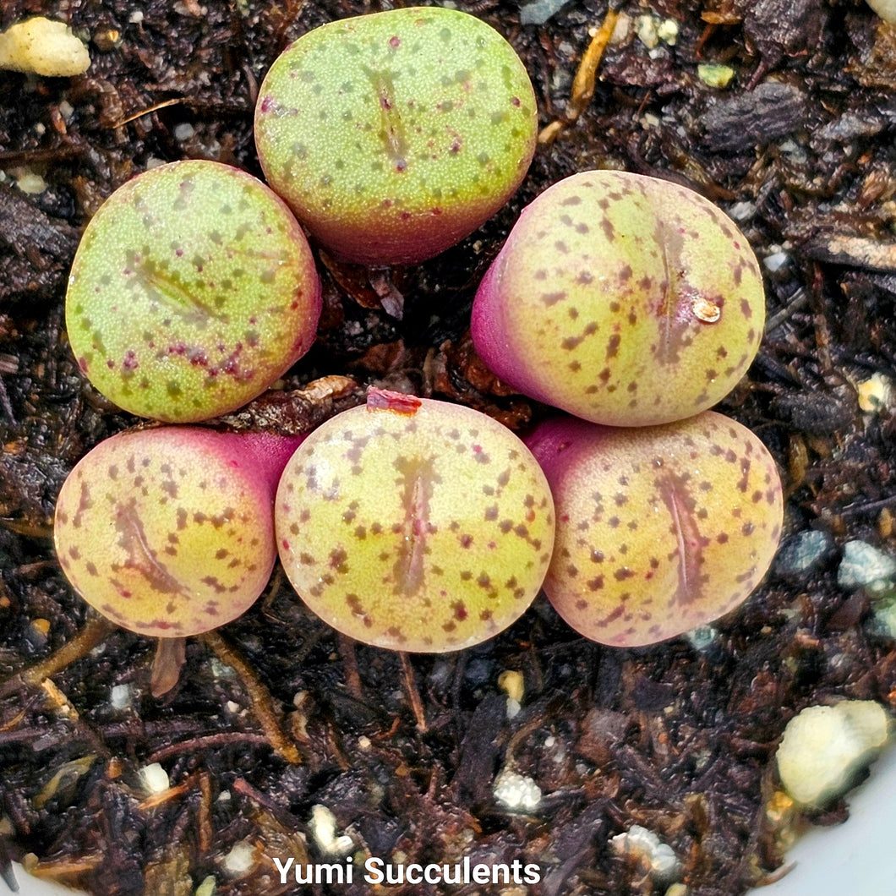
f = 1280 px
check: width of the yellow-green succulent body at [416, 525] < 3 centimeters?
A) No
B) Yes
B
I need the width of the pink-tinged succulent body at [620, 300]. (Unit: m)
0.014 meters.
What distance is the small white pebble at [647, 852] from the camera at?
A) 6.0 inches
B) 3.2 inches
B
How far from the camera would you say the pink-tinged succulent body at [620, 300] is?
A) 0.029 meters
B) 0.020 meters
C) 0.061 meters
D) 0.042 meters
C
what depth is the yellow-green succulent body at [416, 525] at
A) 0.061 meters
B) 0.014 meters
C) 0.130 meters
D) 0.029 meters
A
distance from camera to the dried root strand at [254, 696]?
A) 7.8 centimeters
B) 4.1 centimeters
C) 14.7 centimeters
A
